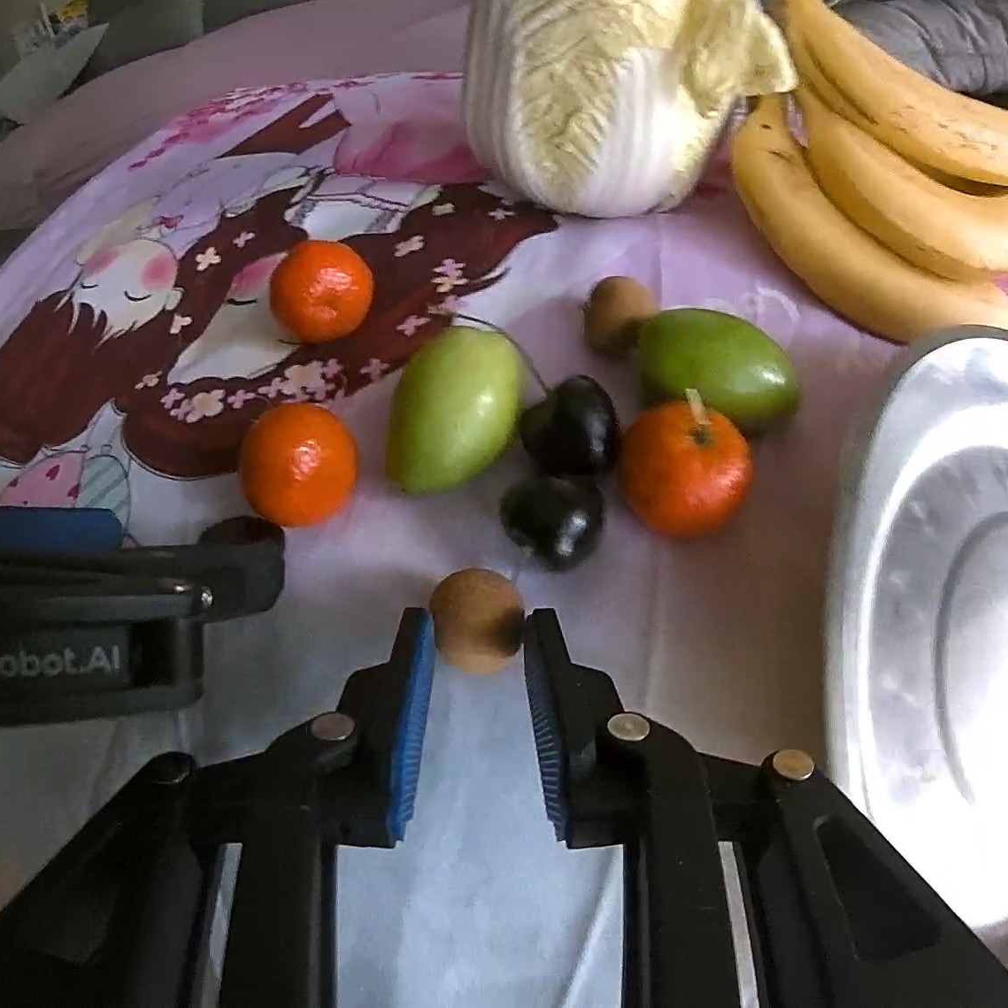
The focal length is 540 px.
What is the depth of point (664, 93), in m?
0.146
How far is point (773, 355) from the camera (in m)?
0.145
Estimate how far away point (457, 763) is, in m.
0.124
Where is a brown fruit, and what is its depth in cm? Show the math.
Location: (474, 606)
Edges: (467, 569), (490, 673)
Apparent size = sqrt((490 - 467)^2 + (673 - 569)^2) = 107 px
Actual size ≈ 2.6 cm
Distance = focal length * actual size / apparent size = 540 * 2.6 / 107 = 13.1 cm
